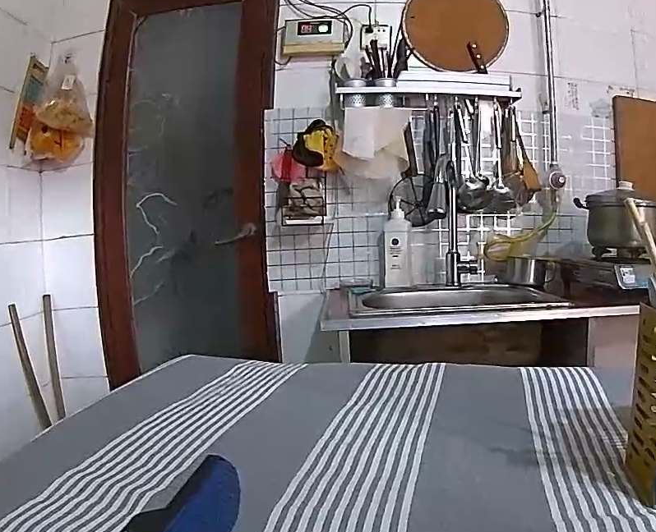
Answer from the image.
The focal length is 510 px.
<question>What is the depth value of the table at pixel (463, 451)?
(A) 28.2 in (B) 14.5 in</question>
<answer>B</answer>
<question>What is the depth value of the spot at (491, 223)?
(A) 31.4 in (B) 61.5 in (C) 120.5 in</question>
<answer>B</answer>
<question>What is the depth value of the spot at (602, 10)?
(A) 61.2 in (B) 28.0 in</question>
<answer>A</answer>
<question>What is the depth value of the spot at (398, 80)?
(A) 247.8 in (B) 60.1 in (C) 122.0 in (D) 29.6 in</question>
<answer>B</answer>
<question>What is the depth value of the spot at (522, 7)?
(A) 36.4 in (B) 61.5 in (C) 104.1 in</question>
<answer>B</answer>
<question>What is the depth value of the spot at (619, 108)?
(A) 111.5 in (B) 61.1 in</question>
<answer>B</answer>
